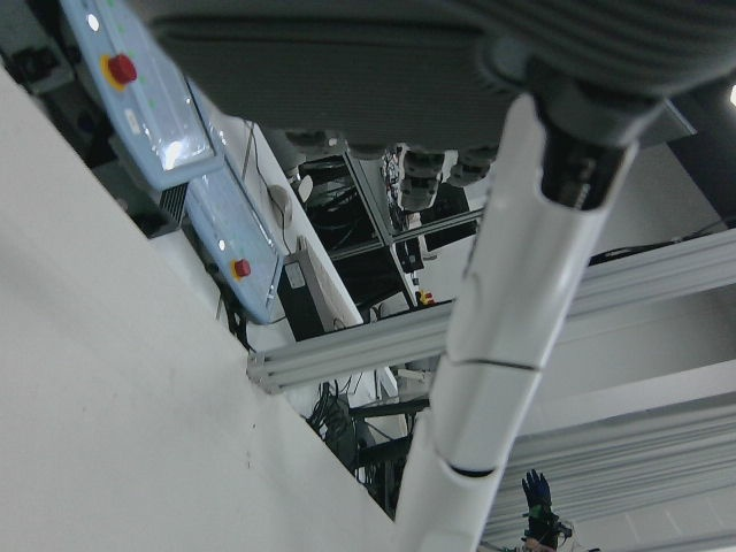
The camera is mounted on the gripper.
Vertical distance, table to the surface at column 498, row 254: 0.329 m
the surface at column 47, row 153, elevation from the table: 0.000 m
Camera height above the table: 0.325 m
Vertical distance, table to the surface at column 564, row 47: 0.342 m
